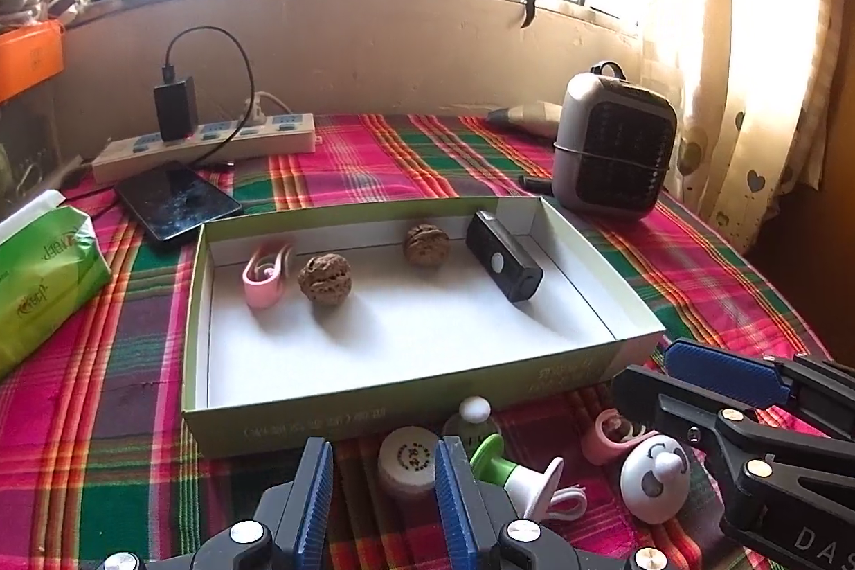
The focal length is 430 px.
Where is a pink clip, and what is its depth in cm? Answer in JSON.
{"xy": [265, 272], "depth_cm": 23.7}
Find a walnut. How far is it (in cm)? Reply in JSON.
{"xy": [327, 275], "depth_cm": 22.6}
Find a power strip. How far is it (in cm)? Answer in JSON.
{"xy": [284, 134], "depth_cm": 39.6}
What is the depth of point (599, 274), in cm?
24.6
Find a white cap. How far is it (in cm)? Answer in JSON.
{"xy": [408, 462], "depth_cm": 15.9}
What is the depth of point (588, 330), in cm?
24.3
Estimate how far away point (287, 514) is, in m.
0.085
